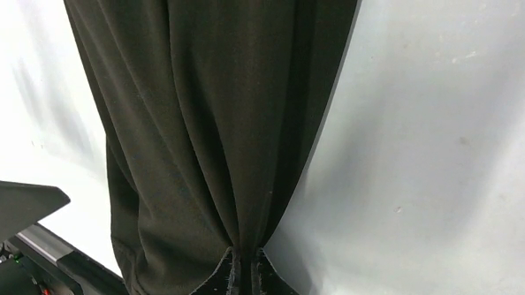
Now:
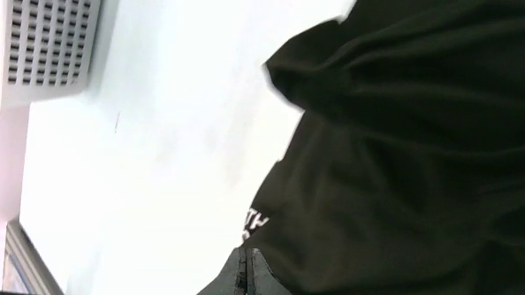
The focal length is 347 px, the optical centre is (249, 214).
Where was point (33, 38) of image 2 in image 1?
out of view
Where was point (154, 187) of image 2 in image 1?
out of view
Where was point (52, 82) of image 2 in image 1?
out of view
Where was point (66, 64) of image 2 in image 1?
out of view
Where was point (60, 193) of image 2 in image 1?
out of view
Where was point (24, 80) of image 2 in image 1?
out of view
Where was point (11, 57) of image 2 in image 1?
out of view
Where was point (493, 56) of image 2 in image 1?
out of view
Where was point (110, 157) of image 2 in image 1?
out of view
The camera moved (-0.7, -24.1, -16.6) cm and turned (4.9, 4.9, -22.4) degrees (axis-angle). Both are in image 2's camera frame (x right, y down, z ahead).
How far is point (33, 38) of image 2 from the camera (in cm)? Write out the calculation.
In image 1: out of view, so can't triangulate
Estimated depth ≈ 33.1 cm
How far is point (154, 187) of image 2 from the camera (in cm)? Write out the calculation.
In image 1: out of view, so can't triangulate
Estimated depth ≈ 35.4 cm
